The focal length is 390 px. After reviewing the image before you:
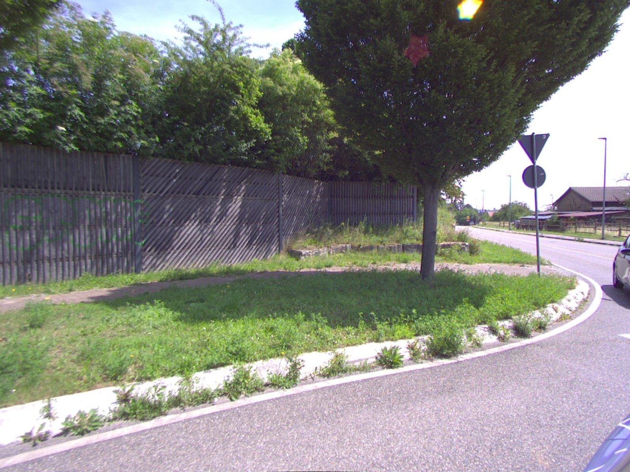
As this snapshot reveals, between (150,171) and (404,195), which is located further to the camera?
(404,195)

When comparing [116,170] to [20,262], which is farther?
[116,170]

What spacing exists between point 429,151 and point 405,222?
8.79 metres

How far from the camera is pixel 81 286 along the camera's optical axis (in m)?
8.21

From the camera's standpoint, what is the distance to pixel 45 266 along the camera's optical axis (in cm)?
862

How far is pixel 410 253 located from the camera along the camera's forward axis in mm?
14385

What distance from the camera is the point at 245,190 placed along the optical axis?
12.6 meters

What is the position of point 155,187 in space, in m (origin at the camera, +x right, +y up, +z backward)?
(-4.19, 1.23, -10.32)

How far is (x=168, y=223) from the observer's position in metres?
10.6

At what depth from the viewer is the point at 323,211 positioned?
1670cm

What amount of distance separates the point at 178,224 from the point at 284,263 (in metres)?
3.28

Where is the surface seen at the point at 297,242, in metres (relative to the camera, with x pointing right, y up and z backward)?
(-0.64, -0.22, -14.07)

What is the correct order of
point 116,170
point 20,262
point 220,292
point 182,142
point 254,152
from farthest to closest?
point 254,152
point 182,142
point 116,170
point 20,262
point 220,292

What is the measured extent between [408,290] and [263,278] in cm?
355

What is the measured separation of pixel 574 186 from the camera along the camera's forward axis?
61744 mm

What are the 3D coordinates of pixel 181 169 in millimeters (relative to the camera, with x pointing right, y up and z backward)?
(-3703, 1775, -10858)

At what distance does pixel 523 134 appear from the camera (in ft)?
28.9

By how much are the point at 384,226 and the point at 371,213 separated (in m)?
1.03

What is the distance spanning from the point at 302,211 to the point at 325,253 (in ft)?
6.64

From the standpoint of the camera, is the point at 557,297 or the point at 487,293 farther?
the point at 557,297

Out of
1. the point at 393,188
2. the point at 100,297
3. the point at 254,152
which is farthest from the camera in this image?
the point at 393,188

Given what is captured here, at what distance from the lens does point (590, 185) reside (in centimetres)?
6128

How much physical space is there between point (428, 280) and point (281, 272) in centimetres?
421
